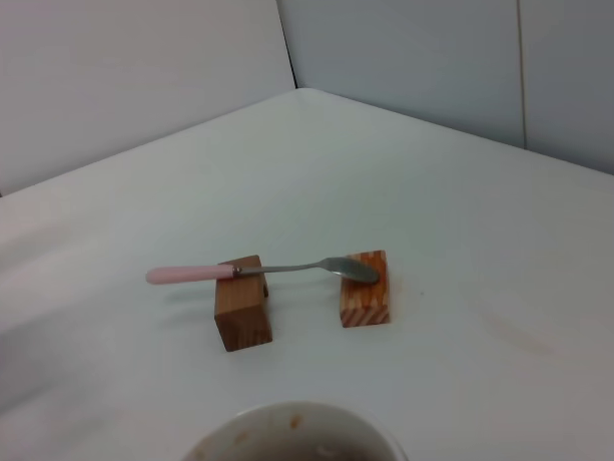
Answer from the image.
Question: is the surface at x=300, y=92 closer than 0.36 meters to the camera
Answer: No

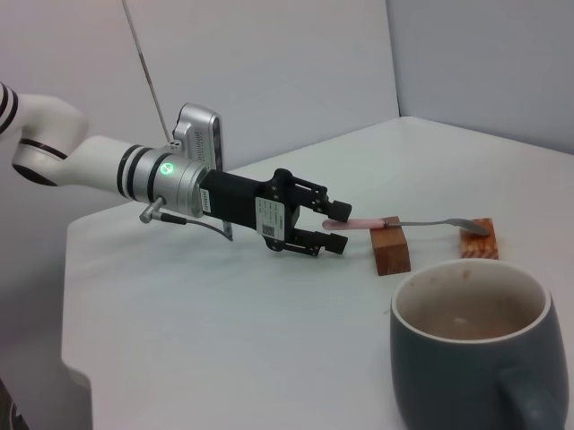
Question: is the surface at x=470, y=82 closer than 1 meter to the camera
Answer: Yes

